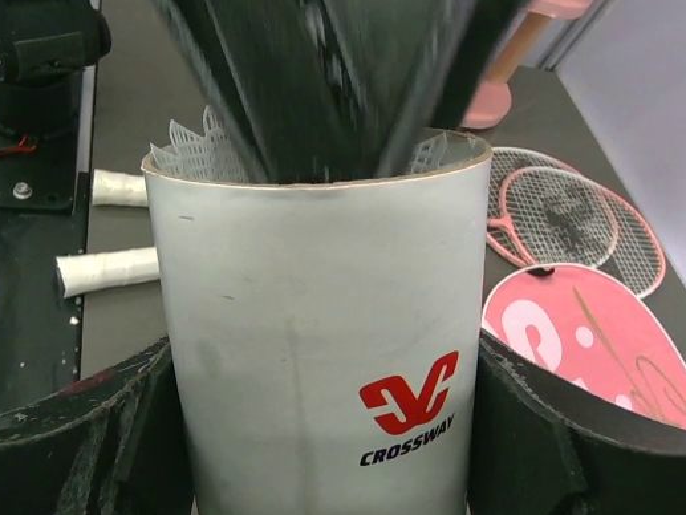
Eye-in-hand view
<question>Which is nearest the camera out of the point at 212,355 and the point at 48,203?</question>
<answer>the point at 212,355</answer>
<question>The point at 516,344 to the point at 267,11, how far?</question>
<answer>44.4 cm</answer>
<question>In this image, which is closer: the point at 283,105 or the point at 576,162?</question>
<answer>the point at 283,105</answer>
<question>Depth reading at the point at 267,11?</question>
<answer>8.9 cm</answer>
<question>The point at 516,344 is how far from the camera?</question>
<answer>47.8 cm</answer>
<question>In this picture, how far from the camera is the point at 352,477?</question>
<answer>8.8 cm</answer>
